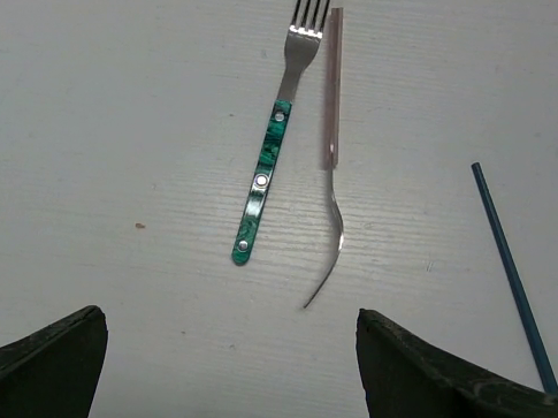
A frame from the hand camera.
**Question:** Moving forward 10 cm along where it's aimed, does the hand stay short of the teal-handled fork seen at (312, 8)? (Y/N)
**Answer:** Y

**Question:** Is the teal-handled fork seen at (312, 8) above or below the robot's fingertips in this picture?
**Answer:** above

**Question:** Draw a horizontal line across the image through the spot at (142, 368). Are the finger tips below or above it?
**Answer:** above

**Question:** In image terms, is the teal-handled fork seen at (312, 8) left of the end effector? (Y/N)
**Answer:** N

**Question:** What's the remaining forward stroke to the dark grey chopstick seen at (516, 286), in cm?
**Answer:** 9.8 cm

